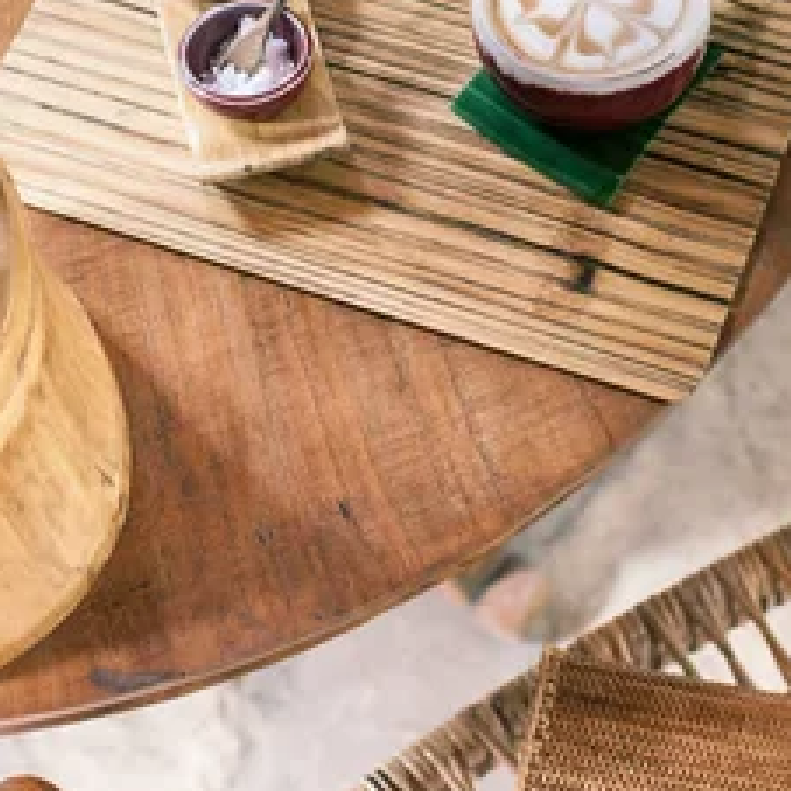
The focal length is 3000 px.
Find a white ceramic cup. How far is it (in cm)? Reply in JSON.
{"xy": [617, 82], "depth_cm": 136.8}
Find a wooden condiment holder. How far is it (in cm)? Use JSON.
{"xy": [183, 12], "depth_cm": 144.0}
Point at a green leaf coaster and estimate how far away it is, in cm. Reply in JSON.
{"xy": [568, 148], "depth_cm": 140.5}
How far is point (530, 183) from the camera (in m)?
1.411
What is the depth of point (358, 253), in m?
1.396
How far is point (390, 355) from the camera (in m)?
1.380
